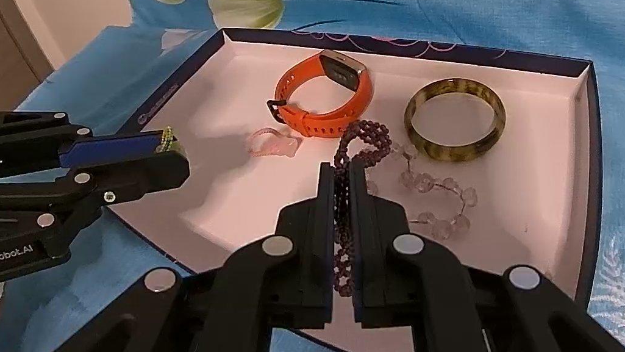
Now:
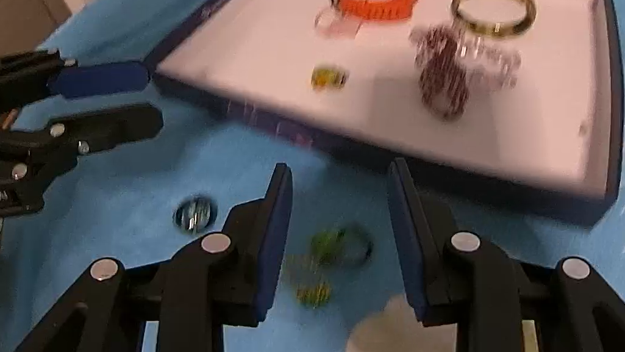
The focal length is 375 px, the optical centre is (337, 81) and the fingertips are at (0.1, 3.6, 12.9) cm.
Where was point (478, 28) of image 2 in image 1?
[433, 149]
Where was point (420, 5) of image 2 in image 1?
[370, 113]
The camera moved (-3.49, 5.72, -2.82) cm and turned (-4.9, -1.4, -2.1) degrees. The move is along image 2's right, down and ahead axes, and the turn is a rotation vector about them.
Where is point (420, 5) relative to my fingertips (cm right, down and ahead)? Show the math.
Match in image 1: (370, 113)
Lens distortion: small
Corrected for the turn = (370, 113) rotated by (4.9, 1.4, 2.1) degrees = (379, 82)
Parallax in y = 82 − 5 = 77 px
Pixels from centre = 82 − 81 = 1 px
Depth = (focal length × move down − pixels from centre × move ahead) ÷ parallax = (375 × 5.72 − 1 × (-2.82)) ÷ 77 = (2145 − (-2.82)) ÷ 77 = 2147.82 ÷ 77 = 27.9 cm
Right of the camera ≈ 6.3 cm
Down from the camera ≈ -5.8 cm
From the fingertips = (right, down, depth) − fingertips = (6.3, -5.8, 27.9) − (0.1, 3.6, 12.9) = (6.2, -9.4, 15.0) cm
Between the fingers? no
